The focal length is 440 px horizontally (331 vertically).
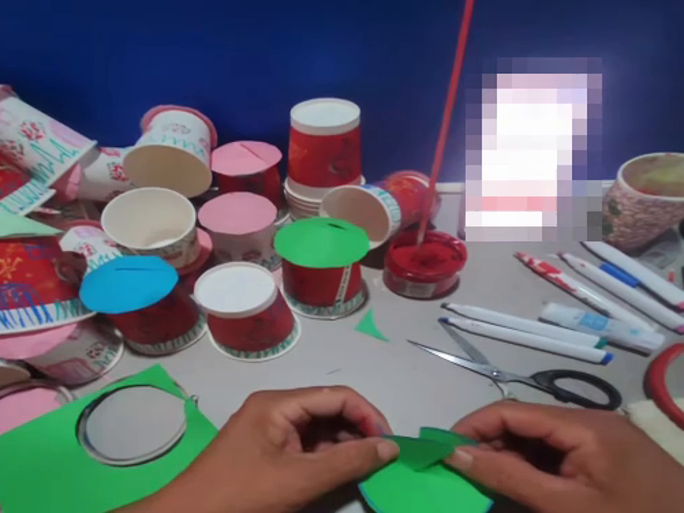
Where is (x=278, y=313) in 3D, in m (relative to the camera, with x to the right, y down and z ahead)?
(-0.044, 0.052, 0.291)

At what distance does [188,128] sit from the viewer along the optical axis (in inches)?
14.32

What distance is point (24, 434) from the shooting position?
259 mm

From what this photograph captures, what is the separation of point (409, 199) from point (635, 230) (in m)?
0.18

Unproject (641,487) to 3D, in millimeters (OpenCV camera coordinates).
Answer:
(122, 126, 174)

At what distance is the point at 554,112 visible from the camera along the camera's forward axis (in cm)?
42.1

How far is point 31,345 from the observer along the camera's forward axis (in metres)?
0.25

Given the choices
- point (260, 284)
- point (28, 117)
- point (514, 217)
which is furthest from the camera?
point (514, 217)

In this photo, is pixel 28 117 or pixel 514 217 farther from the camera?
pixel 514 217

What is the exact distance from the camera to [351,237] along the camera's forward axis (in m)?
0.31

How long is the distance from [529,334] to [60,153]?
39.2cm

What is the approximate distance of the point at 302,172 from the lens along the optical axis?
1.261ft

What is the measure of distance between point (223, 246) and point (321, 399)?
20.7 cm

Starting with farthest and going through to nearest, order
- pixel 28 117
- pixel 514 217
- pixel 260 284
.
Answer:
pixel 514 217
pixel 28 117
pixel 260 284

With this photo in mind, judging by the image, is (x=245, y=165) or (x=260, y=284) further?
(x=245, y=165)

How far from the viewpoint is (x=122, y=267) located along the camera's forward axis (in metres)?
0.28

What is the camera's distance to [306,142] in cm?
36.0

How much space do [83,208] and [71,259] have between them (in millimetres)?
81

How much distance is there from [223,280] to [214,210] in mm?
101

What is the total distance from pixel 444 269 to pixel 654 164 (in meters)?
0.20

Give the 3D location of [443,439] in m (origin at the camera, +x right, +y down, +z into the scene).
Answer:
(0.053, 0.127, 0.217)

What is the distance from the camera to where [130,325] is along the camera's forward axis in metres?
0.29
